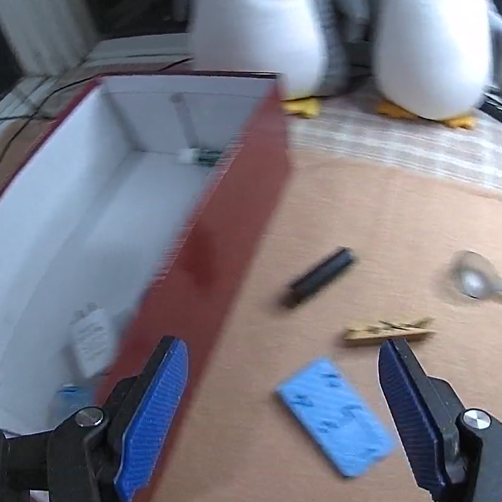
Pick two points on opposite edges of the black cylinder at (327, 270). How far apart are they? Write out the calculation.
Actual span ≈ 6.5 cm
Opposite edges: (281, 304), (353, 252)
Apparent span = sqrt((353 - 281)^2 + (304 - 252)^2) = 89 px
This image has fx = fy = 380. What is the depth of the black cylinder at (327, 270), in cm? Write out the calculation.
Distance = focal length * actual span / apparent span = 380 * 6.5 / 89 = 27.8 cm
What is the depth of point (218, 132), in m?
0.336
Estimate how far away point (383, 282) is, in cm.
27.7
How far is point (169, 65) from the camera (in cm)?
50.5
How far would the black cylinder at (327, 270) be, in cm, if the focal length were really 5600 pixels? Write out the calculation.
Distance = focal length * actual span / apparent span = 5600 * 6.5 / 89 = 409.0 cm
